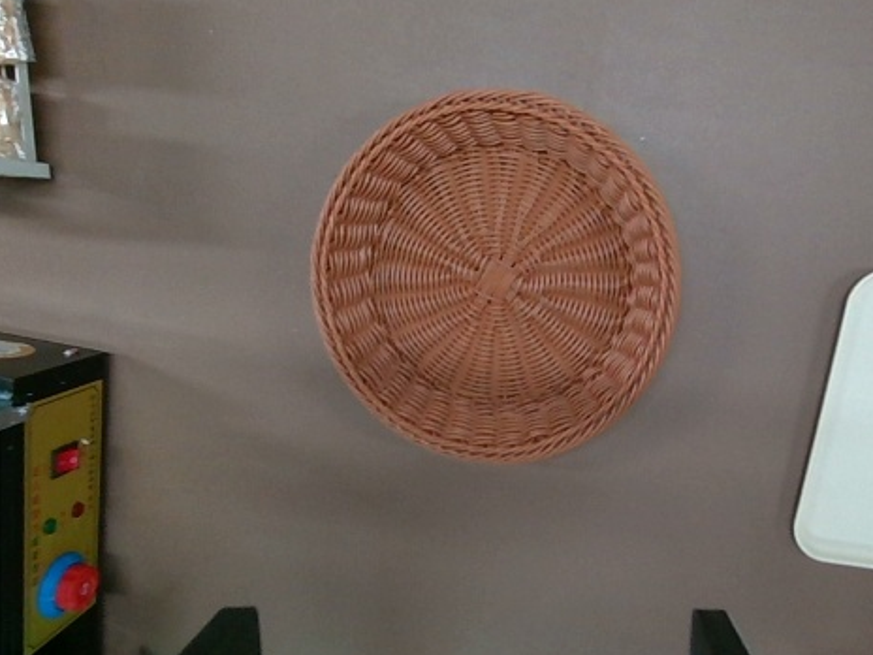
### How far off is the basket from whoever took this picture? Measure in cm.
The distance from the camera to the basket is 61.2 centimetres.

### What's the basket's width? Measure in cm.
The basket is approximately 28.9 centimetres in width.

